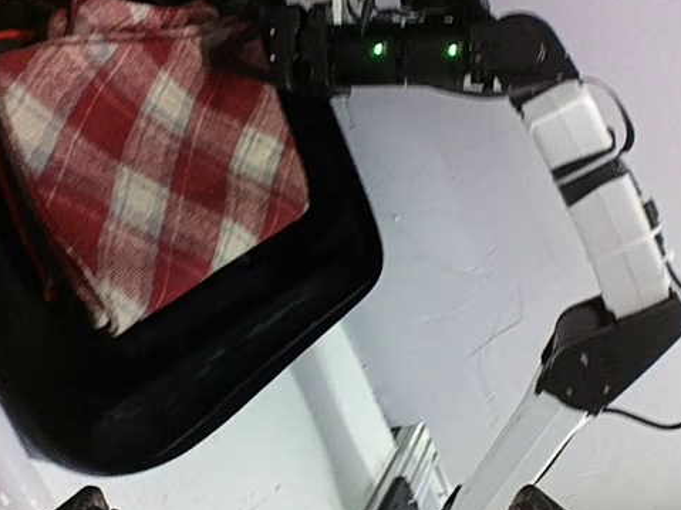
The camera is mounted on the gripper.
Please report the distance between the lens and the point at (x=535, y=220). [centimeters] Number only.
52.2

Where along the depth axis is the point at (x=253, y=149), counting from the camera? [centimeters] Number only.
40.5

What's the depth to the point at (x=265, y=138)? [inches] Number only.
16.2

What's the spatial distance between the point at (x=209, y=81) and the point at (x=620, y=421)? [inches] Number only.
24.9

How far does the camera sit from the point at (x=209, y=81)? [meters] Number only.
0.384

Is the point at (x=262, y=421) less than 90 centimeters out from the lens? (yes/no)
Yes

